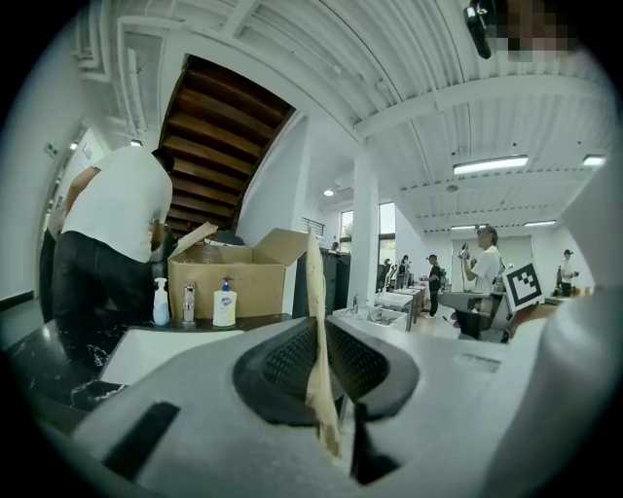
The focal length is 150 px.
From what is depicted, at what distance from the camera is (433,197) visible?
110.25 inches

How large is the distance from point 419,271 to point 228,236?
611.5 cm

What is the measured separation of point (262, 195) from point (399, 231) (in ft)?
17.59

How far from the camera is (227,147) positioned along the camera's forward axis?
4.552ft

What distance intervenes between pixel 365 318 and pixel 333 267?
0.60 m

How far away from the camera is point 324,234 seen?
6412 millimetres

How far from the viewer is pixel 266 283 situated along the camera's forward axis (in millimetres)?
690

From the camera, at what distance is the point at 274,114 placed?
1223mm

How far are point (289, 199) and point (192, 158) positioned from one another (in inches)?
56.69

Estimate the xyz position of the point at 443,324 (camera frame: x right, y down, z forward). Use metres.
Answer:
(2.978, 1.786, 2.528)

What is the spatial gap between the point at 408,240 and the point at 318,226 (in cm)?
377.4

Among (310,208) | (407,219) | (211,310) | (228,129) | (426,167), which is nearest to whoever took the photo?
(211,310)

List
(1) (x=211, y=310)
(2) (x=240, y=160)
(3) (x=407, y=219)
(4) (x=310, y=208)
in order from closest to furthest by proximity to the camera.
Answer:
(1) (x=211, y=310) → (2) (x=240, y=160) → (3) (x=407, y=219) → (4) (x=310, y=208)

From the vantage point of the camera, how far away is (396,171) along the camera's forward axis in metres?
2.23

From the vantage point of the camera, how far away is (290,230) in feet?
3.59

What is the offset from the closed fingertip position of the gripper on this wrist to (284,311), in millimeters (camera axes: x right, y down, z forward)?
(-230, 420, 911)

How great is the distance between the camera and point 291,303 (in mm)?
1065

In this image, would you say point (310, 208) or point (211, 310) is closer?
point (211, 310)

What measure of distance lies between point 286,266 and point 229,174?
1.74 m

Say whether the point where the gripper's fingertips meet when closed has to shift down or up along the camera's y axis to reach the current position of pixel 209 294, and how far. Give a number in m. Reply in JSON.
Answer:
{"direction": "down", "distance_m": 0.143}

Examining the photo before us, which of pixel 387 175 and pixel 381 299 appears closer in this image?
pixel 381 299

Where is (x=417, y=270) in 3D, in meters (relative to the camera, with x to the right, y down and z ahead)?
(3.925, 0.896, 4.958)

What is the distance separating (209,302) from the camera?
0.53 metres

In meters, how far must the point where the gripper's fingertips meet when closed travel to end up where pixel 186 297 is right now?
0.59

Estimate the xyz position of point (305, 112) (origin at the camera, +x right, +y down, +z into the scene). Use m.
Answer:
(-0.099, -1.375, 1.175)

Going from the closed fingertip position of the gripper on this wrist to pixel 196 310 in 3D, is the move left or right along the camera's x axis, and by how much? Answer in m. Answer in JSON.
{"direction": "left", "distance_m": 0.509}
